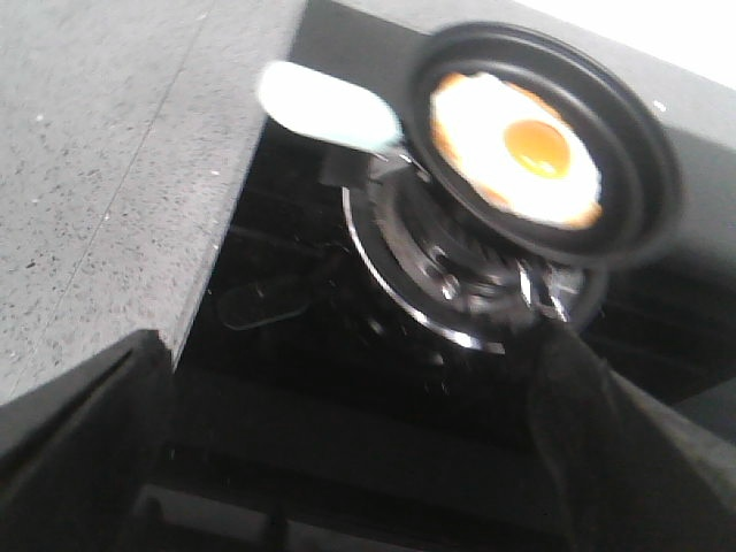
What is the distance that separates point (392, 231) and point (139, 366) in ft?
0.82

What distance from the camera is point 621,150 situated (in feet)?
1.12

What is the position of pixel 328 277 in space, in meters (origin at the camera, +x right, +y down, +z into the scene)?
(-0.023, 0.015, 0.317)

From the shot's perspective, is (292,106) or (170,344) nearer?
(292,106)

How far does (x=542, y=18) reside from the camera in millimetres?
530

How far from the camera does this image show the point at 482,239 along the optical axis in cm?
26.5

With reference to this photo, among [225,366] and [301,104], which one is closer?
[301,104]

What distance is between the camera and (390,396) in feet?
0.96

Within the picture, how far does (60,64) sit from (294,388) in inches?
9.42

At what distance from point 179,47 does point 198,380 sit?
0.747 feet

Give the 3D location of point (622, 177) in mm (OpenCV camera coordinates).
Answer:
(149, -43, 333)

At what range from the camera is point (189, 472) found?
24.8 cm

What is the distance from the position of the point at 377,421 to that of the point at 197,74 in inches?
9.71

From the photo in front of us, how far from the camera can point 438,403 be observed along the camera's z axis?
299 mm

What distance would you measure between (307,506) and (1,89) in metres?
0.28

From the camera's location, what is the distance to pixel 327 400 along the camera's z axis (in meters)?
0.28

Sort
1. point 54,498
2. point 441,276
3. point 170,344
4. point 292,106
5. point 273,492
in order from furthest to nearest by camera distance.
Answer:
point 441,276 > point 170,344 > point 273,492 > point 292,106 > point 54,498

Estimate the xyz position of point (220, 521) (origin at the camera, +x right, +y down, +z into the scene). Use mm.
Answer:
(-63, 115, 242)

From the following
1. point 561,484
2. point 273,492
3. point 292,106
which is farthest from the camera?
point 273,492

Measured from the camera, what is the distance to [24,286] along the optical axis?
26.8 cm

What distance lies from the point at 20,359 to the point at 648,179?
33.3 cm

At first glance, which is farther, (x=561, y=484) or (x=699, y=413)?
(x=699, y=413)

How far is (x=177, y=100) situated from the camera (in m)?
0.35
